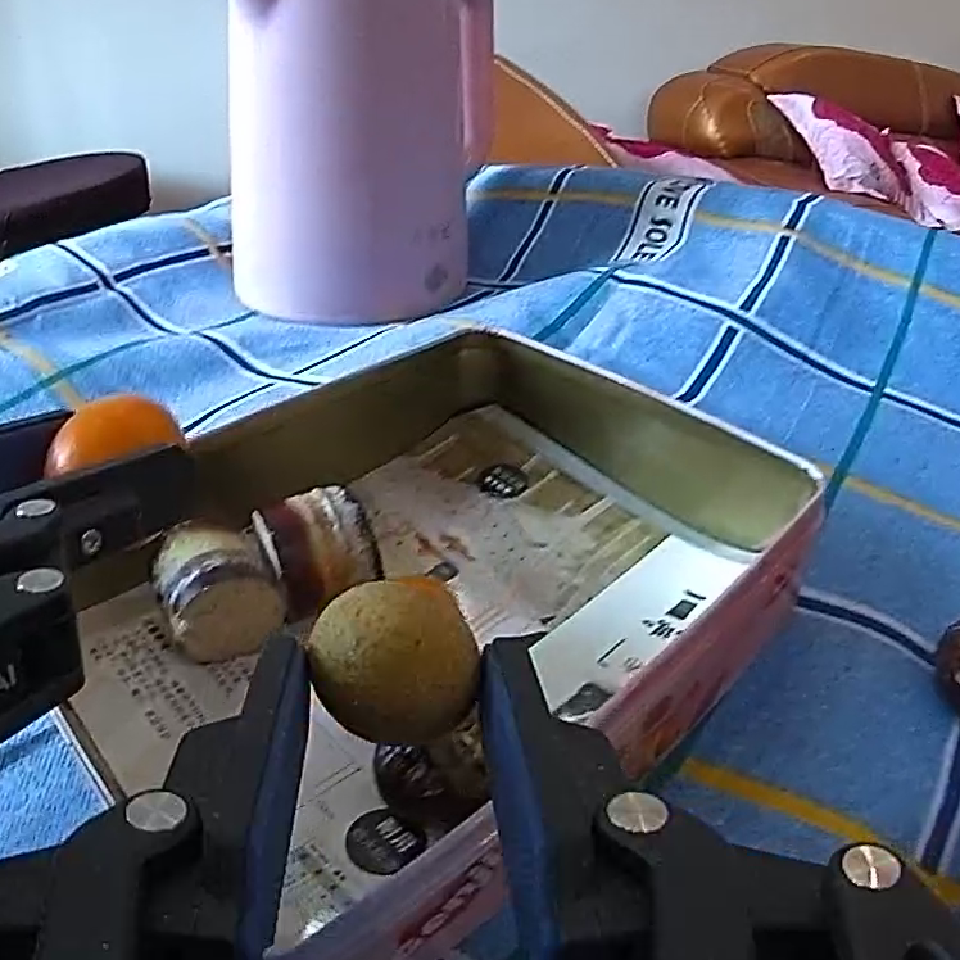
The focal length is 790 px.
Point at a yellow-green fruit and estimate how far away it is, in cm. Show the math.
Pixel: (394, 652)
Edge pixels: (309, 662), (476, 662)
Size in pixels = 476 - 309 = 167 px
Actual size: about 2.5 cm
Distance from the camera = focal length * actual size / size in pixels = 790 * 2.5 / 167 = 11.8 cm
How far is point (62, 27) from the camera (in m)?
1.818
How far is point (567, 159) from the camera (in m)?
1.062
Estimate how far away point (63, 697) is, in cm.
10.2
